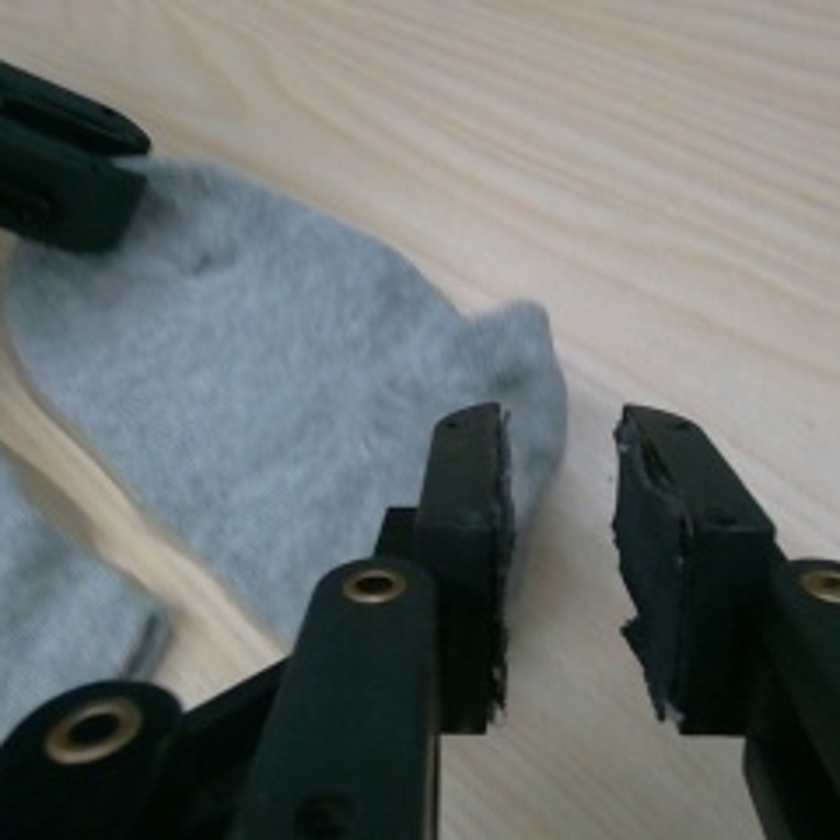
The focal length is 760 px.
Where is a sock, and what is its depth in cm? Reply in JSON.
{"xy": [246, 348], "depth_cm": 17.6}
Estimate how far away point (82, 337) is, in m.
0.182
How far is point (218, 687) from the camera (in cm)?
14.0
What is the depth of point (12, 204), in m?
0.167
